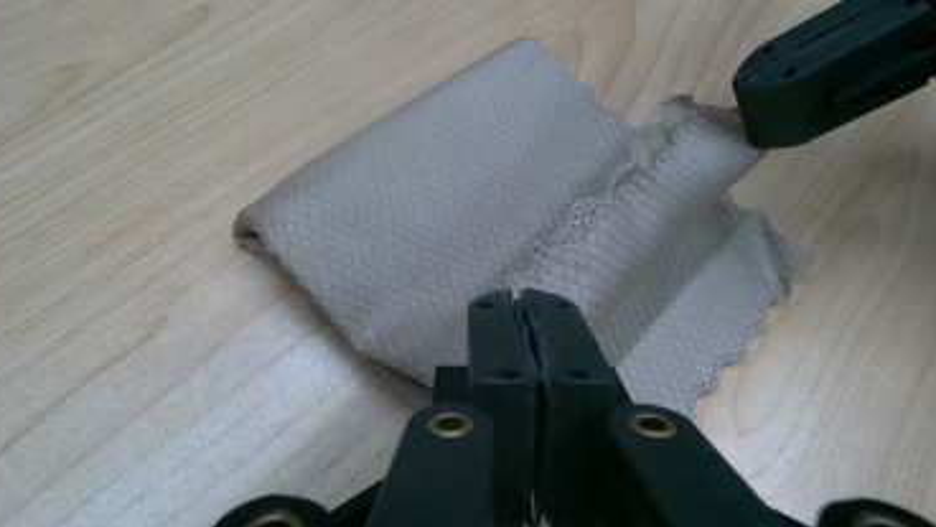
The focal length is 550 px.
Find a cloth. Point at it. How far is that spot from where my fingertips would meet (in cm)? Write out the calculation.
Where the fingertips would meet: at (510, 342), depth ≈ 11.4 cm
Cloth: at (497, 189), depth ≈ 16.1 cm
Forward = object depth - fingertip depth = 16.1 - 11.4 = 4.7 cm
Right of the fingertips ≈ 0.0 cm
Down from the fingertips ≈ -4.1 cm
Straight-line distance = sqrt(forward^2 + right^2 + down^2) = sqrt(4.7^2 + 0.0^2 + (-4.1)^2) = 6.2 cm
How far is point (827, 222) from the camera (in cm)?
18.6
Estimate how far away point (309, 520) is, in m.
0.060
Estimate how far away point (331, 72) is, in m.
0.190
